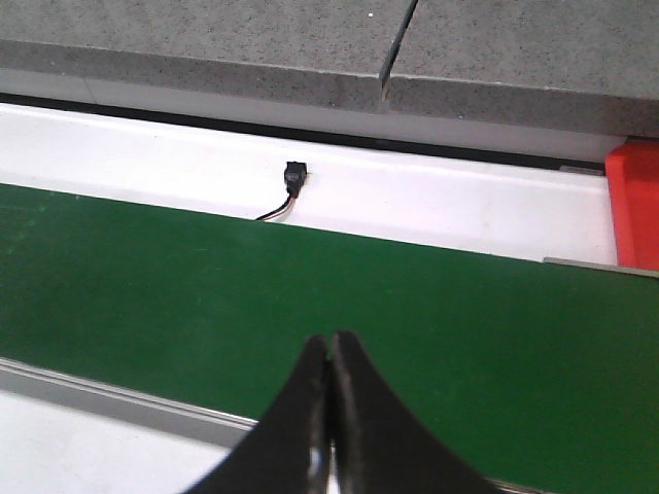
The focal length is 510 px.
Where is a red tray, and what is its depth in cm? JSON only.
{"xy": [632, 164], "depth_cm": 46.2}
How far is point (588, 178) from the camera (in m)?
0.487
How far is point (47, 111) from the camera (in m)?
0.643
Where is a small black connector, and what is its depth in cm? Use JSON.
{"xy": [296, 170], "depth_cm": 50.6}
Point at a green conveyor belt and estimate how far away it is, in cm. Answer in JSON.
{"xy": [525, 360], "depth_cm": 30.4}
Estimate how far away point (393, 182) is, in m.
0.505
